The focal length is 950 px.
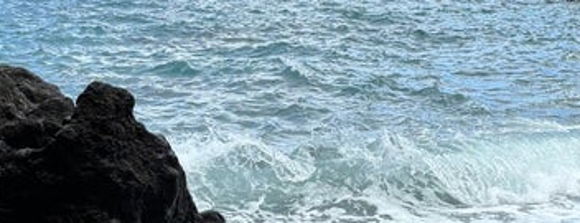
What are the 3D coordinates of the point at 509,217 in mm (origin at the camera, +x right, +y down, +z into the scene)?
(2094, 1009, 8942)

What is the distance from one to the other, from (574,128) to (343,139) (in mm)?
3324

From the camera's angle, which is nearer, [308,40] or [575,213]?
[575,213]

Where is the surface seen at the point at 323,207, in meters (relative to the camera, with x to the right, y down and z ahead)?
(0.34, 0.95, 9.53)

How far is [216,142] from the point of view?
12.0m

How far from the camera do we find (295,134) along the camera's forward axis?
12.9 m

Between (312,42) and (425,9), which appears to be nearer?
(312,42)

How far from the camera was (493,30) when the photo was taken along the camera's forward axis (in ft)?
91.2

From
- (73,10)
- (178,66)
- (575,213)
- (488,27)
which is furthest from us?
(73,10)

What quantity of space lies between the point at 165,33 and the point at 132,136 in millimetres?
22197

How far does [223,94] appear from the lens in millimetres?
16160

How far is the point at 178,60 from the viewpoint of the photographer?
790 inches

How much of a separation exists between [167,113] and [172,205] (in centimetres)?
1021

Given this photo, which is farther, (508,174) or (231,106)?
(231,106)

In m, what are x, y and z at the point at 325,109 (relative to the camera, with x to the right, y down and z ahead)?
(0.55, -0.03, 14.76)

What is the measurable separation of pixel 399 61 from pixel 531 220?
12.0m

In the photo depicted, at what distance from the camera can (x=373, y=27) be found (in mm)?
28808

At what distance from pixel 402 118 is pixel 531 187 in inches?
161

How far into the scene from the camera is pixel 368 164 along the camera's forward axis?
10.9m

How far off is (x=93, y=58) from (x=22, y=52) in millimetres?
2375

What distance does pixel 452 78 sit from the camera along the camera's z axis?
18023mm

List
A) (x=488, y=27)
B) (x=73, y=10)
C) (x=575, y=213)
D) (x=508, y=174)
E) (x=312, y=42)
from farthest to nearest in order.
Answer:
(x=73, y=10), (x=488, y=27), (x=312, y=42), (x=508, y=174), (x=575, y=213)

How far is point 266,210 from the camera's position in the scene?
942 cm
